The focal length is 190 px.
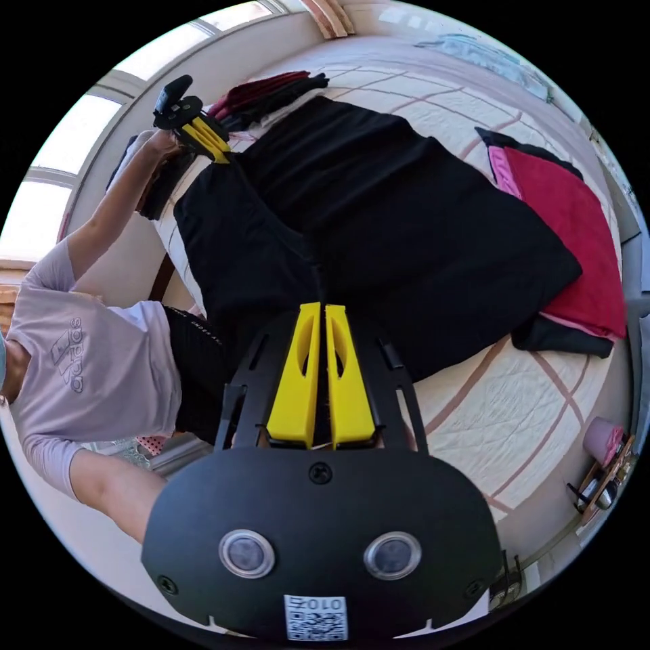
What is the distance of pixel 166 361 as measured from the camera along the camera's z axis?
0.360 metres

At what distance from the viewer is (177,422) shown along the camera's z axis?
37.3 cm

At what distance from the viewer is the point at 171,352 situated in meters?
0.379

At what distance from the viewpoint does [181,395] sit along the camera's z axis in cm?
38.0

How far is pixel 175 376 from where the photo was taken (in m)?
0.371

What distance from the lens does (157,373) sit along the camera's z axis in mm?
330
